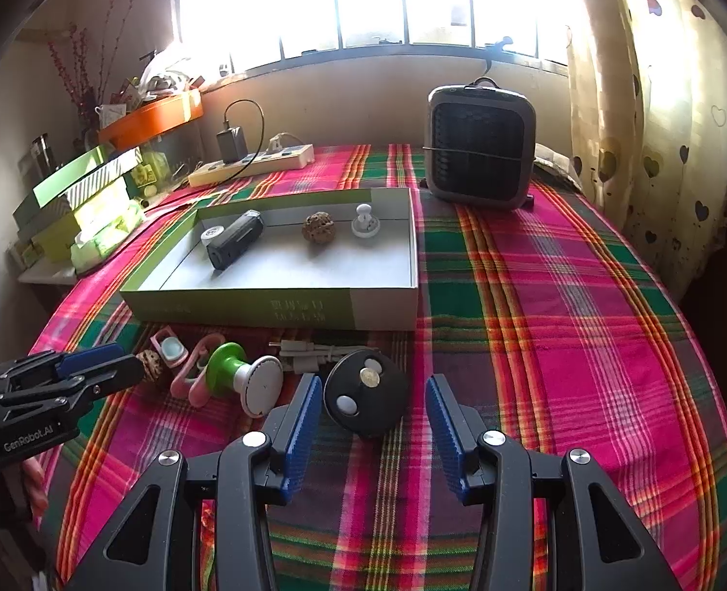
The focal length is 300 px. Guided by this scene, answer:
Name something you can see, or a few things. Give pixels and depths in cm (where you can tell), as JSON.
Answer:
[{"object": "black round disc", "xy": [366, 394], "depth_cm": 13.4}, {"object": "power strip", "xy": [257, 163], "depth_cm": 46.0}, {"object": "grey heater", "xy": [479, 146], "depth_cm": 25.1}, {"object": "green-sided box", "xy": [295, 311], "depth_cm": 17.7}, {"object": "white cable", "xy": [310, 356]}, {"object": "white knob", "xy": [366, 222], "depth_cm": 25.2}]

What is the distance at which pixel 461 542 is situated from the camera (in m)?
0.090

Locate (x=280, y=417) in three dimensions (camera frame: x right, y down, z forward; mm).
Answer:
(-26, 38, 85)

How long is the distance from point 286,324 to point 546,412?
0.538ft

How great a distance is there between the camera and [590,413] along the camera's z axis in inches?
4.80

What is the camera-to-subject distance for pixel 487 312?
0.617 feet

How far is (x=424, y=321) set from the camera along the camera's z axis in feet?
0.615

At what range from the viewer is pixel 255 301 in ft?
0.573

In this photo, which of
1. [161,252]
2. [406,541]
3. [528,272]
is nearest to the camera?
[406,541]

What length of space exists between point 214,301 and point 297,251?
0.100 meters

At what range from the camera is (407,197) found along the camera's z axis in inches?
10.50

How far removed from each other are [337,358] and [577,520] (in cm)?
14.3

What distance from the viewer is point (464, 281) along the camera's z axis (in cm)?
21.2

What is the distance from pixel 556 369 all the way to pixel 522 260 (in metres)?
0.109

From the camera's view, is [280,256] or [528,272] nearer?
[528,272]

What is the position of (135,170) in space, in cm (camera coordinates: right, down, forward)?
(-55.0, -30.7, 51.7)

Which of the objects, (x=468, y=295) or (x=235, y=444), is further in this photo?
(x=468, y=295)

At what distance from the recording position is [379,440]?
0.437 ft
